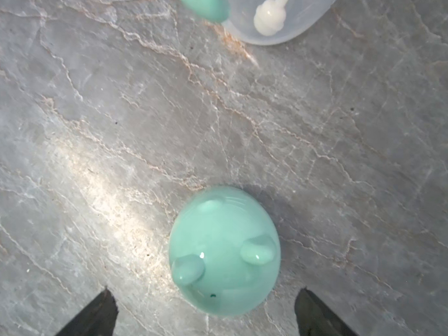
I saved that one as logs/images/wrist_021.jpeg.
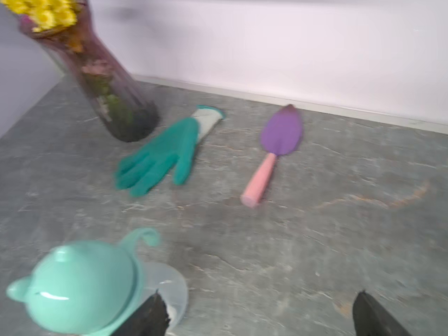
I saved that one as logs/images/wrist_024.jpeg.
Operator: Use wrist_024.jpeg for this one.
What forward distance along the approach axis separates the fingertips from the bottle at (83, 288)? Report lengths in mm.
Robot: 60 millimetres
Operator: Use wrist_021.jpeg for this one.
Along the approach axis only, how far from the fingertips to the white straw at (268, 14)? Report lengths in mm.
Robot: 97 millimetres
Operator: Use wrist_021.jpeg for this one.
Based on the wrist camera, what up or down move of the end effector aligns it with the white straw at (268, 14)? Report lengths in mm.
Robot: 113 millimetres up
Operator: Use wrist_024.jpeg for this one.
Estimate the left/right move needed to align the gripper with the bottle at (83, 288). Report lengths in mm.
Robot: 133 millimetres to the left
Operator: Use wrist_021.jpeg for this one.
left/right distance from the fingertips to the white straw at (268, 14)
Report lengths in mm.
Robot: 38 millimetres to the right
